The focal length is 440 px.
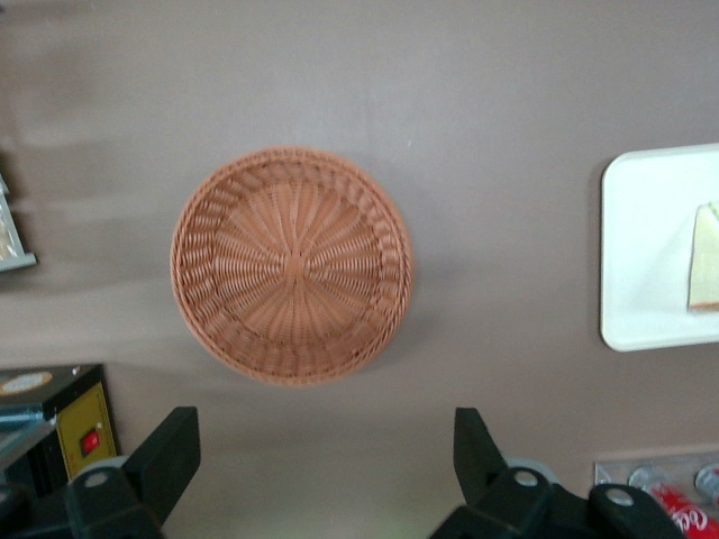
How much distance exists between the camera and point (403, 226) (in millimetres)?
514

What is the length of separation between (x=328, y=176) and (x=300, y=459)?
1.326 ft

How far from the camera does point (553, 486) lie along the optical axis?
0.107 meters

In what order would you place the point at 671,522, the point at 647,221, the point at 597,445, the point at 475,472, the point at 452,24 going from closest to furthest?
the point at 671,522 < the point at 475,472 < the point at 452,24 < the point at 647,221 < the point at 597,445

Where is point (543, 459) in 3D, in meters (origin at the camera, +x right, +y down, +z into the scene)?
(0.264, 0.270, 0.633)

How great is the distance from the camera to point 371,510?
647 mm

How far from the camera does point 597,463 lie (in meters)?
0.635

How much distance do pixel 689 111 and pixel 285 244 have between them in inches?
21.06

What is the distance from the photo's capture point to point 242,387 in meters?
0.609

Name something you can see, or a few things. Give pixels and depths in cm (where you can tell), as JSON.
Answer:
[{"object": "basket", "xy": [293, 264], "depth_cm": 56.5}, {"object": "sandwich", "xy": [707, 258]}]

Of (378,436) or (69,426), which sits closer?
(69,426)

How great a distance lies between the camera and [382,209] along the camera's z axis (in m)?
0.516

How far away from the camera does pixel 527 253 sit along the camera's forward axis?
576 millimetres

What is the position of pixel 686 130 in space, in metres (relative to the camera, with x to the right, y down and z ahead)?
(0.411, -0.183, 0.549)

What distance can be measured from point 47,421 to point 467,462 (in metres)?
0.546

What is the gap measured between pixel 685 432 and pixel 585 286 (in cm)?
27.3

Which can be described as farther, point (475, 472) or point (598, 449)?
point (598, 449)

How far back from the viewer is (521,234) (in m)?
0.572
